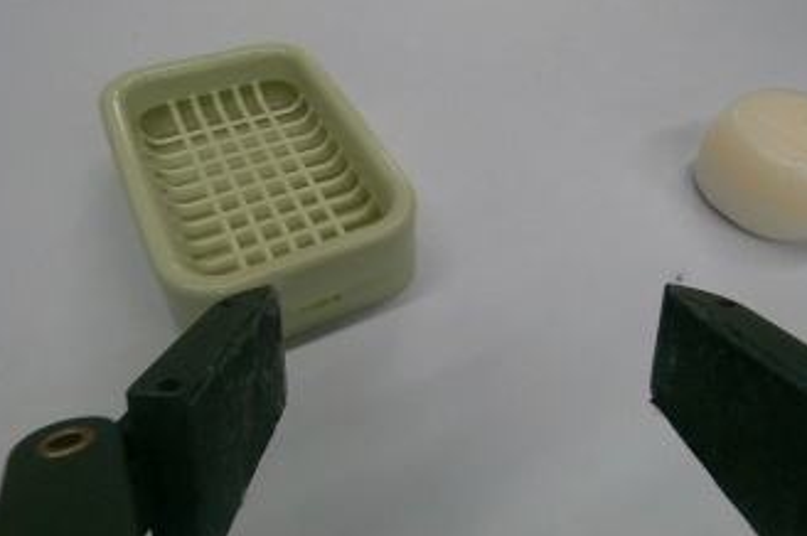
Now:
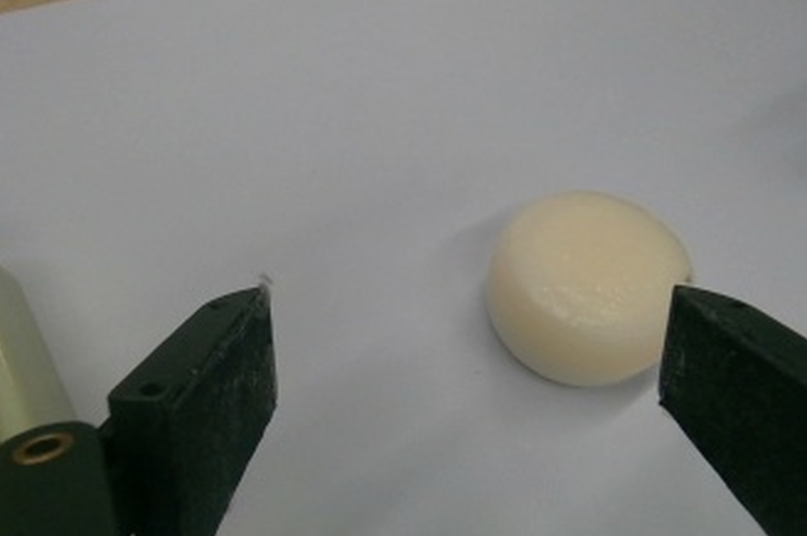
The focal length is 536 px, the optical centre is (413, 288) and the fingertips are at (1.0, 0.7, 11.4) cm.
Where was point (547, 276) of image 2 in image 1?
[772, 139]
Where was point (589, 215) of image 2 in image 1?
[801, 104]
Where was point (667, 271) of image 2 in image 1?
out of view
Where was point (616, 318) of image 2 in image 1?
out of view
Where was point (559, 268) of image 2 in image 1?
[781, 135]
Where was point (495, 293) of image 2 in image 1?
[711, 163]
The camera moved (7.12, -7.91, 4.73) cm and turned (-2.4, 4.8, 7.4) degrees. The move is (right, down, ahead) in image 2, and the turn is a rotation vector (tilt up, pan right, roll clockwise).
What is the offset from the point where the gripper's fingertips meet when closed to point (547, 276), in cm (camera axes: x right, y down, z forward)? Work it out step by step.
In image 1: (772, 139)
Lens distortion: small
With the camera's turn undone = (772, 139) rotated by (2.4, -4.8, -7.4) degrees = (692, 82)
Disparity in y = 82 − 276 = -194 px
Pixels from centre = 82 − 288 = -206 px
Depth = (focal length × move down − pixels from centre × move ahead) ÷ disparity = (536 × (-7.91) − (-206) × 4.73) ÷ (-194) = (-4239.76 − (-974.38)) ÷ (-194) = -3265.38 ÷ (-194) = 16.8 cm
Right of the camera = (x − centre x) × depth ÷ focal length = (547 − 413) × 16.8 ÷ 536 = 4.2 cm
Down from the camera = (y − centre y) × depth ÷ focal length = (276 − 288) × 16.8 ÷ 536 = -0.4 cm
Offset = (right, down, depth) − fingertips = (4.2, -0.4, 16.8) − (1.0, 0.7, 11.4) = (3.2, -1.1, 5.4) cm
Would the fingertips close on that exact spot? no
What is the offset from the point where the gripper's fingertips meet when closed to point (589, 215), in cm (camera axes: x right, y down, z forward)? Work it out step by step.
In image 1: (801, 104)
Lens distortion: small
With the camera's turn undone = (801, 104) rotated by (2.4, -4.8, -7.4) degrees = (715, 45)
Disparity in y = 45 − 215 = -170 px
Pixels from centre = 45 − 288 = -243 px
Depth = (focal length × move down − pixels from centre × move ahead) ÷ disparity = (536 × (-7.91) − (-243) × 4.73) ÷ (-170) = (-4239.76 − (-1149.39)) ÷ (-170) = -3090.37 ÷ (-170) = 18.2 cm
Right of the camera = (x − centre x) × depth ÷ focal length = (589 − 413) × 18.2 ÷ 536 = 6.0 cm
Down from the camera = (y − centre y) × depth ÷ focal length = (215 − 288) × 18.2 ÷ 536 = -2.5 cm
Offset = (right, down, depth) − fingertips = (6.0, -2.5, 18.2) − (1.0, 0.7, 11.4) = (5.0, -3.2, 6.8) cm
Would the fingertips close on that exact spot? no
